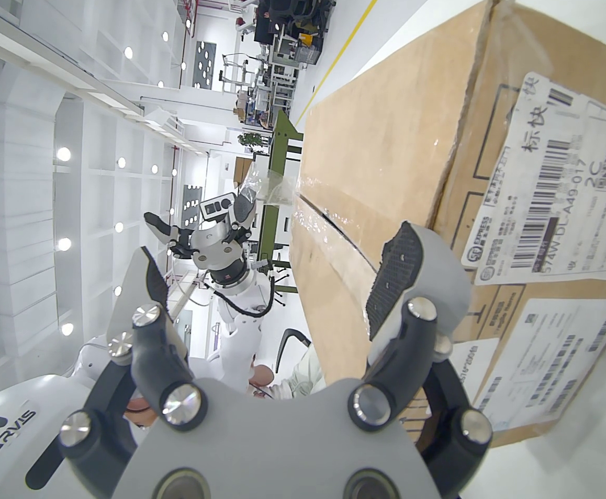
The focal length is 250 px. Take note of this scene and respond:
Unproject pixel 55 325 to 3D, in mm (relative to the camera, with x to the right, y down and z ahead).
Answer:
(-4271, 1330, 3941)

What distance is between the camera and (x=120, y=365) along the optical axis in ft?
0.244

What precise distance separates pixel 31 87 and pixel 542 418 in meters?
5.523

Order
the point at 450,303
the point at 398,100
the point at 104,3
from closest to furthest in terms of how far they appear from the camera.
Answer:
1. the point at 450,303
2. the point at 398,100
3. the point at 104,3

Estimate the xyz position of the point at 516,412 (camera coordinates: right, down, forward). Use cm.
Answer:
(13.2, 10.1, 15.2)

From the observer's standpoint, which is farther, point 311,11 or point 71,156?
point 71,156

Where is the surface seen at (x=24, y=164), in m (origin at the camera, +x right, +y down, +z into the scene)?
(-4.064, -1.222, 3.092)

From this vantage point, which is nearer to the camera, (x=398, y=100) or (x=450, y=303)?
(x=450, y=303)

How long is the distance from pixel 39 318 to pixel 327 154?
18.527 feet

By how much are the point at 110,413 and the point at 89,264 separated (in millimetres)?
5733

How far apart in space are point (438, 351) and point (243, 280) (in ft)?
1.166

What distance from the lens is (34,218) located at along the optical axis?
11.101 feet

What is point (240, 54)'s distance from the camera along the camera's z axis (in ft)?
16.833

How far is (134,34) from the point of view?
4.125 metres

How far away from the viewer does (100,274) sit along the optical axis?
457.8cm

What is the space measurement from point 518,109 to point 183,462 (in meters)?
0.145

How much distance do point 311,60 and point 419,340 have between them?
4.746m

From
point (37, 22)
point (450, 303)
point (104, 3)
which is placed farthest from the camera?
point (104, 3)

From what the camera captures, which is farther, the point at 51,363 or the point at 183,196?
the point at 183,196

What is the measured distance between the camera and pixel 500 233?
4.00 inches

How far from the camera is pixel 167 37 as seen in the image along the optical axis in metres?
4.945

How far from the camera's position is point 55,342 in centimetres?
392.6

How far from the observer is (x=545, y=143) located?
0.296ft
